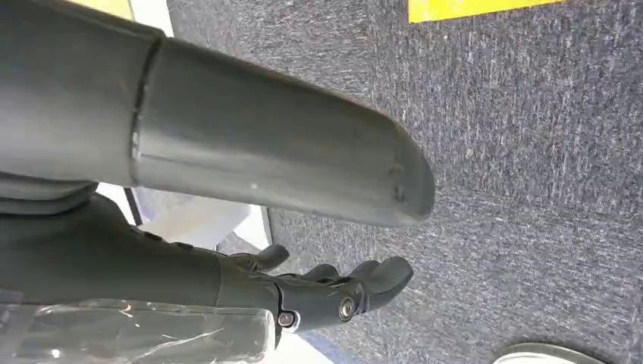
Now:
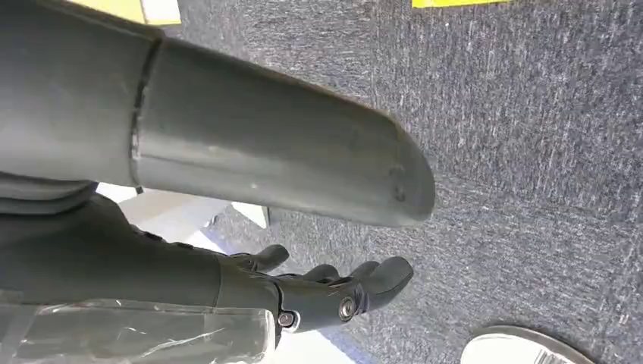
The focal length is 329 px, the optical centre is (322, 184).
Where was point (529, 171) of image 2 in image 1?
[542, 178]
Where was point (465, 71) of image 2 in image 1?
[468, 82]
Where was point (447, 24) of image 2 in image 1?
[446, 37]
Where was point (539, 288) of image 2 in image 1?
[564, 300]
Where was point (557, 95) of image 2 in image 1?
[565, 99]
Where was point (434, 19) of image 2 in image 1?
[432, 32]
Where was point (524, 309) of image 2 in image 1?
[549, 323]
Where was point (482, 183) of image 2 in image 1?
[494, 193]
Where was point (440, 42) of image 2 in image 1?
[439, 55]
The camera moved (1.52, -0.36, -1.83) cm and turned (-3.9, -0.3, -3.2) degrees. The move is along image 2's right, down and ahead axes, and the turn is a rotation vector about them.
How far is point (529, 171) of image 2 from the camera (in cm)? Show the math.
Match in image 1: (542, 178)
Lens distortion: small
Without the rotation = (542, 178) rotated by (3.9, 0.3, 3.2) degrees = (546, 168)
Parallax in x = 546 − 529 = 17 px
Pixels from centre = 546 − 322 = 224 px
Depth = (focal length × move right − pixels from centre × move ahead) ÷ parallax = (329 × 1.52 − 224 × (-1.83)) ÷ 17 = (500.08 − (-409.92)) ÷ 17 = 910 ÷ 17 = 53.5 cm
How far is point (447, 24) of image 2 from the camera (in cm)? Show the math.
Match in image 1: (446, 37)
Lens distortion: small
Without the rotation = (446, 37) rotated by (3.9, 0.3, 3.2) degrees = (461, 16)
Parallax in x = 461 − 447 = 14 px
Pixels from centre = 461 − 322 = 139 px
Depth = (focal length × move right − pixels from centre × move ahead) ÷ parallax = (329 × 1.52 − 139 × (-1.83)) ÷ 14 = (500.08 − (-254.37)) ÷ 14 = 754.45 ÷ 14 = 53.9 cm
